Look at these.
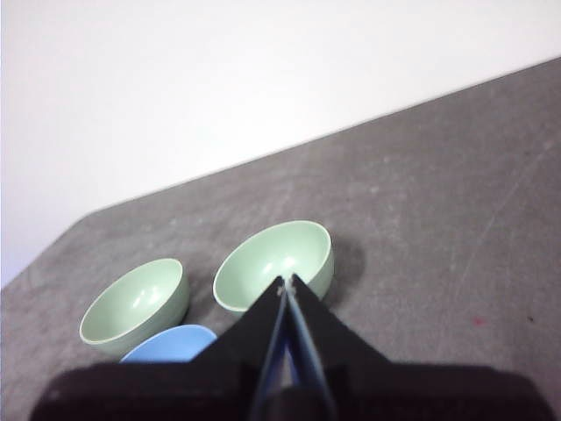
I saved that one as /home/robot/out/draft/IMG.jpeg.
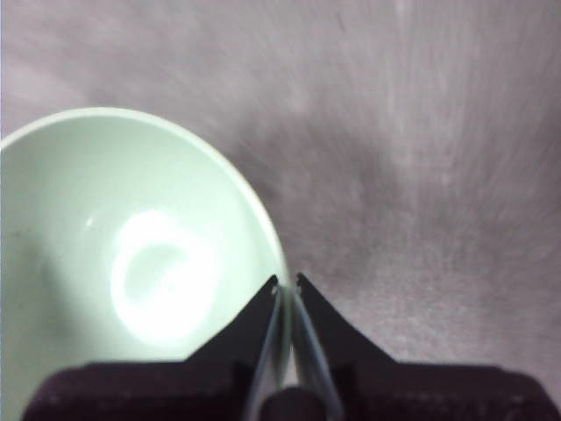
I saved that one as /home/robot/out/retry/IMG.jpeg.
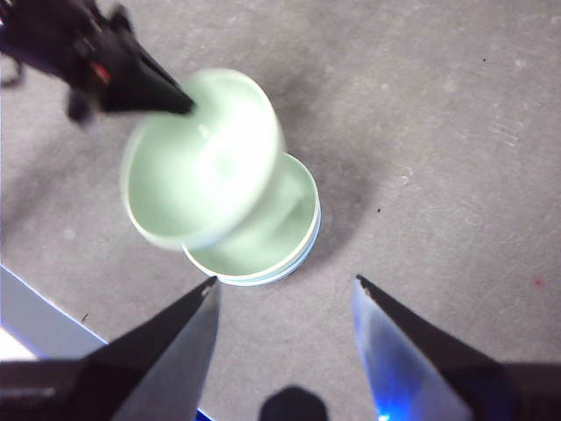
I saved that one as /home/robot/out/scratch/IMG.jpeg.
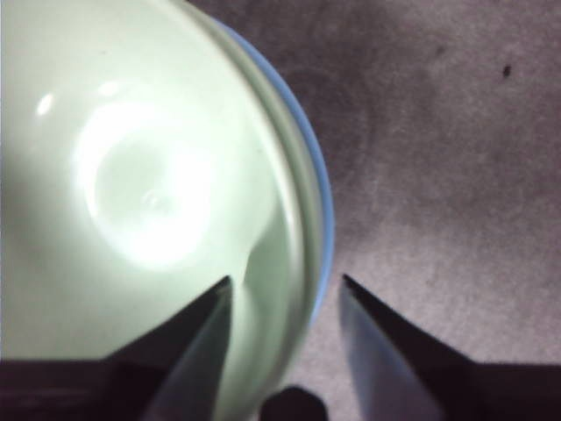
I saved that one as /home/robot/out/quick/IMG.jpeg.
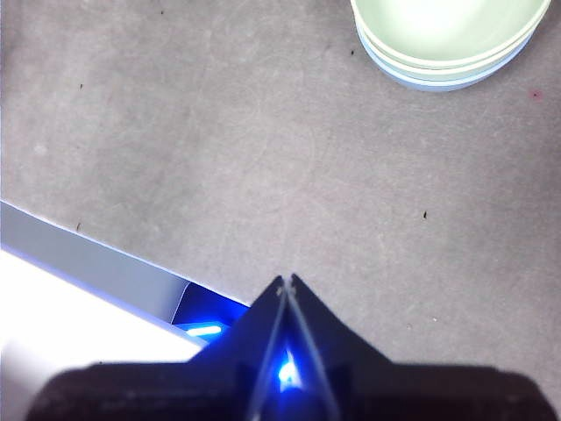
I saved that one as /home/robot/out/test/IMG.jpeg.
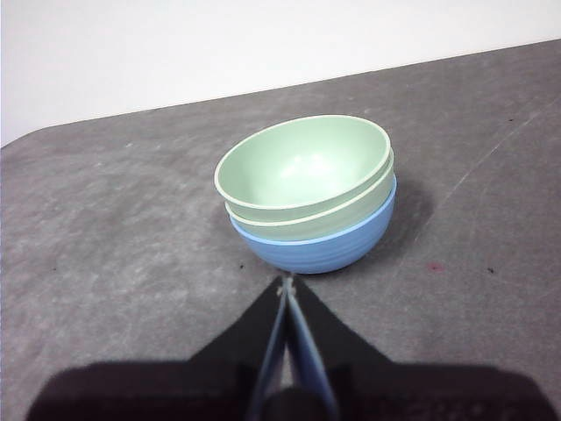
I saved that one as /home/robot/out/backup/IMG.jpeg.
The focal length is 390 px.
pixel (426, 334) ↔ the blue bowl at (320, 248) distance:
0.085 metres.
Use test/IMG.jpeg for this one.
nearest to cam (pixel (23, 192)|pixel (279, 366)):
Pixel (279, 366).
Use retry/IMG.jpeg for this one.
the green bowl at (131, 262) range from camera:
0.178 metres.
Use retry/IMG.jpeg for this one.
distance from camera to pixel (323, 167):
0.238 metres.
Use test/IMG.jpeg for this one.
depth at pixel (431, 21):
0.356 metres.
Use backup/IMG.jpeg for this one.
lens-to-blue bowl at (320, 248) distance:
0.267 metres.
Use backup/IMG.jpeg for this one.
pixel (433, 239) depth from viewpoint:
0.316 metres.
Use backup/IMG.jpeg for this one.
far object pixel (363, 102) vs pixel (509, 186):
Pixel (363, 102).
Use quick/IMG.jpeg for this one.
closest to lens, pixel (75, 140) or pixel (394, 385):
Pixel (394, 385).
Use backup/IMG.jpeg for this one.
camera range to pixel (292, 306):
0.108 metres.
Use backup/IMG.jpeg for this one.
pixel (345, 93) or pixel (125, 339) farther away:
Pixel (345, 93).
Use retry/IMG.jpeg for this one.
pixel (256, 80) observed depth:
0.268 metres.
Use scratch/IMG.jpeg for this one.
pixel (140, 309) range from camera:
0.410 metres.
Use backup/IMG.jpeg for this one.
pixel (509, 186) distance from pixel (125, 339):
0.345 metres.
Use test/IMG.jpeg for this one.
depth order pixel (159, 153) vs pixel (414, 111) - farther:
Pixel (159, 153).
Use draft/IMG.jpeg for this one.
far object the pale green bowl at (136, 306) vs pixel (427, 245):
The pale green bowl at (136, 306).
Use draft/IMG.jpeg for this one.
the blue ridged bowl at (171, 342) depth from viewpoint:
0.392 metres.
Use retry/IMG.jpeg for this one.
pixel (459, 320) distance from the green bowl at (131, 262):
0.159 metres.
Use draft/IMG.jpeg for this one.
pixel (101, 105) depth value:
0.863 metres.
